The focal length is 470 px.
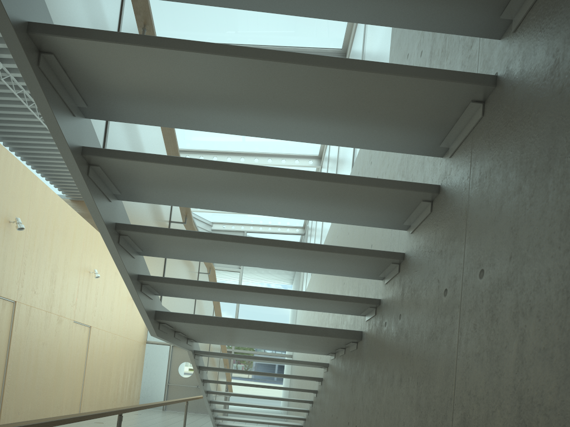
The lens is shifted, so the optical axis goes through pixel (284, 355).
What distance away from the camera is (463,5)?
56.0 inches

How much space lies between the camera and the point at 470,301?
1576mm

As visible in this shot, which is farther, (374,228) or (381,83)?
(374,228)

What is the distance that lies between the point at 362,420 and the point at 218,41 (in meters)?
6.38

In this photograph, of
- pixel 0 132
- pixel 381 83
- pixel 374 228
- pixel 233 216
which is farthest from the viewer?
pixel 233 216

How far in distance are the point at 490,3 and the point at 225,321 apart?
2.42 metres

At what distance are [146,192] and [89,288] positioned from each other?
8.67 metres

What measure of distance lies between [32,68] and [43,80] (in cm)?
7

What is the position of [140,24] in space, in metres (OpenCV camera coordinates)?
(-0.70, -1.61, 2.31)

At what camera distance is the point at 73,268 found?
9302 mm

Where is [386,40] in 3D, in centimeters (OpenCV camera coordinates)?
(83, -258, 388)

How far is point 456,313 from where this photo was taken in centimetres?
168

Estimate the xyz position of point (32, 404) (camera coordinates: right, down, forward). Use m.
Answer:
(-4.38, 0.86, 8.21)

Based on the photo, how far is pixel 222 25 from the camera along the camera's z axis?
257 inches

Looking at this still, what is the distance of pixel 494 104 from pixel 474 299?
0.64 m

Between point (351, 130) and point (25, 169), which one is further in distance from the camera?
point (25, 169)

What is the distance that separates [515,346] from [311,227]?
11.3 metres

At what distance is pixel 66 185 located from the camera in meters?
11.4

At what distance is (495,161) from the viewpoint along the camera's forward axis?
58.5 inches

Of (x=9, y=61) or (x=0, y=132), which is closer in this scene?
(x=9, y=61)

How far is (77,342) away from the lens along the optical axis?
991 cm

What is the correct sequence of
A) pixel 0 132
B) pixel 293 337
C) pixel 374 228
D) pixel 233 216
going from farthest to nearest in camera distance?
pixel 233 216
pixel 0 132
pixel 293 337
pixel 374 228

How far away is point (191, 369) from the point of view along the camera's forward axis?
1522 centimetres
